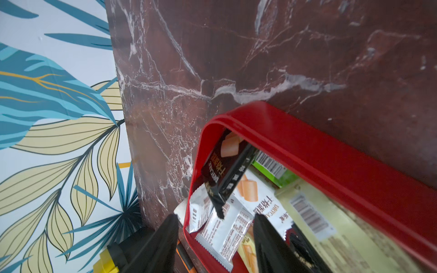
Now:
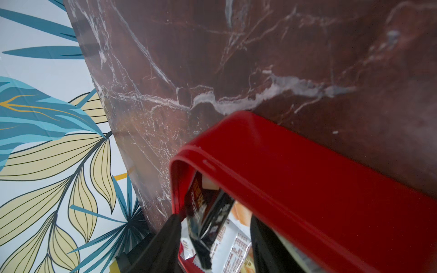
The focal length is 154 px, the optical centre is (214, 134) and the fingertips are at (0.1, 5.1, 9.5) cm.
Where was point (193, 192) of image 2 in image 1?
[211, 162]
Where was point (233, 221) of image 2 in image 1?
[238, 197]
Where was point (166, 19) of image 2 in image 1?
[203, 23]
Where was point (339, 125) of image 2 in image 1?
[333, 113]
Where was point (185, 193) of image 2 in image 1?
[202, 165]
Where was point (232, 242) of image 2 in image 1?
[234, 219]
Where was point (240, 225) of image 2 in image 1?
[244, 201]
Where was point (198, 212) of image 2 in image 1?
[216, 175]
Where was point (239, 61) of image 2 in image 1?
[261, 61]
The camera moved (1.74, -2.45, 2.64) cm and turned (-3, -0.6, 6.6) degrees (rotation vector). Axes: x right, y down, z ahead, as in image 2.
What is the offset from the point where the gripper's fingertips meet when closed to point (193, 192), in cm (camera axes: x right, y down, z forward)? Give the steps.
Match in image 1: (211, 162)
Lens distortion: small
With the camera's turn undone = (211, 162) rotated by (3, 0.6, -6.6) degrees = (215, 154)
Disparity in y = 154 - 192 = -38 px
Pixels from centre = 154 - 134 = 20 px
Depth = (focal length × move down - pixels from centre × move ahead) / disparity = (154 × (-2.45) - 20 × 2.64) / (-38) = (-377.3 - 52.8) / (-38) = -430.1 / (-38) = 11.3 cm
Right of the camera ≈ -1.6 cm
Down from the camera ≈ 4.0 cm
From the fingertips = (right, down, depth) - fingertips = (-1.6, 4.0, 11.3) - (0.1, 5.1, 9.5) = (-1.7, -1.1, 1.8) cm
Would closing now pinch that exact spot? no
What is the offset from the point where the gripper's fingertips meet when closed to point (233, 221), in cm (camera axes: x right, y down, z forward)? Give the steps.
Match in image 1: (238, 197)
Lens distortion: small
With the camera's turn undone = (238, 197) rotated by (3, 0.6, -6.6) degrees = (246, 185)
Disparity in y = 185 - 221 = -36 px
Pixels from centre = 185 - 134 = 51 px
Depth = (focal length × move down - pixels from centre × move ahead) / disparity = (154 × (-2.45) - 51 × 2.64) / (-36) = (-377.3 - 134.64) / (-36) = -511.94 / (-36) = 14.2 cm
Right of the camera ≈ 1.8 cm
Down from the camera ≈ 7.5 cm
From the fingertips = (right, down, depth) - fingertips = (1.8, 7.5, 14.2) - (0.1, 5.1, 9.5) = (1.7, 2.4, 4.7) cm
Would closing now pinch that exact spot? no
